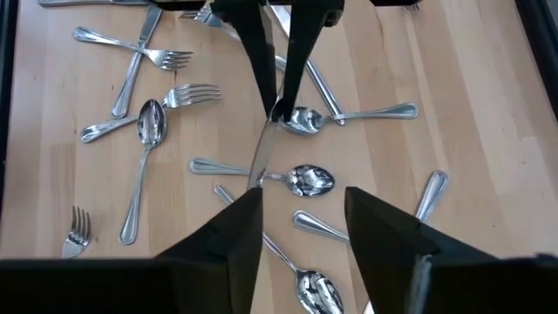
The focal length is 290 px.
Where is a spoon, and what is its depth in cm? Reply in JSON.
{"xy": [152, 120], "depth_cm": 35.6}
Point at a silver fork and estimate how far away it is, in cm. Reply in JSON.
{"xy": [188, 94], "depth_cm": 36.6}
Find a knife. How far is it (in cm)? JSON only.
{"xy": [120, 105], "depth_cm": 37.5}
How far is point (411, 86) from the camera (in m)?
0.373
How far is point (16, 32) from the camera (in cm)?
41.1
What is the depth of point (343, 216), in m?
0.340
